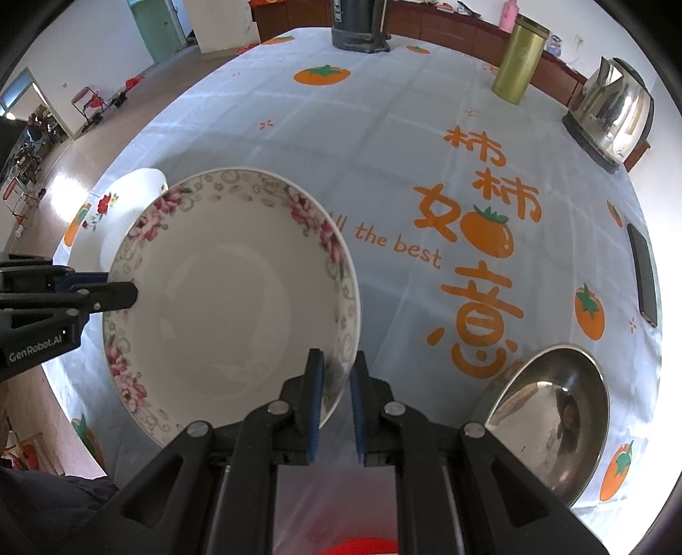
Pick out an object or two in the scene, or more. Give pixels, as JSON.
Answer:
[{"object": "phone", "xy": [643, 273]}, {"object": "kettle", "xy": [609, 111]}, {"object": "dark appliance", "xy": [360, 21]}, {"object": "green canister", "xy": [517, 64]}, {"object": "steel bowl", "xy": [550, 422]}]

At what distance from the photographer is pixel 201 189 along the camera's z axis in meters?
0.144

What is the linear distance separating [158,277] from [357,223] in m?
0.161

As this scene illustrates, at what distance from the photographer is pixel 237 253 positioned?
0.517 feet

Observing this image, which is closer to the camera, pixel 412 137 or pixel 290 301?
pixel 290 301

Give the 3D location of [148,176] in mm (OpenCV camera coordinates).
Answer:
(-207, -129, 218)

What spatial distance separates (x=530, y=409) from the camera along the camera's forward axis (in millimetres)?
131

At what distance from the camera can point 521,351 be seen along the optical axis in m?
0.166

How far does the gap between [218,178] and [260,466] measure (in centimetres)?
15.3

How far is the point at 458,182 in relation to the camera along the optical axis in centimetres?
22.0

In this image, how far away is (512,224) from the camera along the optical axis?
0.203m

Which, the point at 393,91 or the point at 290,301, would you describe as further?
the point at 393,91

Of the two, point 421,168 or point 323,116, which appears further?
point 323,116

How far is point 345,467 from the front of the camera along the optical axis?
0.150 metres

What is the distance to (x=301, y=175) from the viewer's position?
231 millimetres

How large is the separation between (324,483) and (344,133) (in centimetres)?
32.5

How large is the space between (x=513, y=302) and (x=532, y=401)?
0.084m

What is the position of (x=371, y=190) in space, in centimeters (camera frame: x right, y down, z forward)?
(3.4, -9.1, 22.0)
